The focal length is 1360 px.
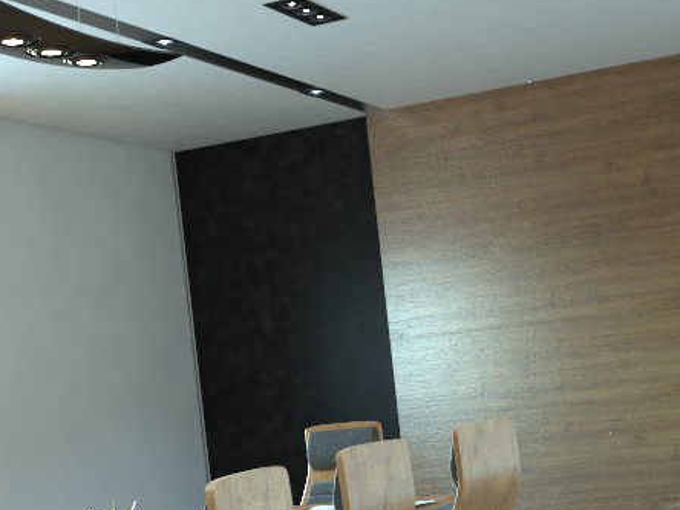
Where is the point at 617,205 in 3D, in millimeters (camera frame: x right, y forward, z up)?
(2314, 11241, 415)

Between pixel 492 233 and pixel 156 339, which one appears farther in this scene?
pixel 156 339

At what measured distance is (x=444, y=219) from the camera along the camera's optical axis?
11961 mm

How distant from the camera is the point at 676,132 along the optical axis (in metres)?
11.0

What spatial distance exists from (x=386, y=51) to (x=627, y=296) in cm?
291

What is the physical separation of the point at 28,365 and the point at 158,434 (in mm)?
1779

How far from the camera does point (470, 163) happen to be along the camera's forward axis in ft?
38.9

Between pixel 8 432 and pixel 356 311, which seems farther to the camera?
pixel 356 311

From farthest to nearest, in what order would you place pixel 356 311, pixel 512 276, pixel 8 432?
pixel 356 311, pixel 512 276, pixel 8 432

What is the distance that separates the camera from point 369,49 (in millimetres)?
10093

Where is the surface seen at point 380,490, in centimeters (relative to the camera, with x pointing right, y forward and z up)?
(11, 359, -63)

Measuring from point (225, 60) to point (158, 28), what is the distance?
3.42 ft

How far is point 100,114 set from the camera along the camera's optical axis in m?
11.5

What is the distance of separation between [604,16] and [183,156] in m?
5.02

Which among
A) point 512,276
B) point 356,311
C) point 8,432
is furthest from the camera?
point 356,311

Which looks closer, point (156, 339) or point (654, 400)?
point (654, 400)

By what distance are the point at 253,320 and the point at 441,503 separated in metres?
7.85

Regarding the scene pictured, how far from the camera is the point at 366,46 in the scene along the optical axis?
10.00m

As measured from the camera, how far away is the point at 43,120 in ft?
37.7

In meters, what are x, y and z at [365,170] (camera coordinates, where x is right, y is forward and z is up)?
(0.24, 12.44, 0.75)

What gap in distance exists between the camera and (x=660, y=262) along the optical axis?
36.2ft

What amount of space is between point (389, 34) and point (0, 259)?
3.64m

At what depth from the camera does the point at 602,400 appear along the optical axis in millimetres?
11221
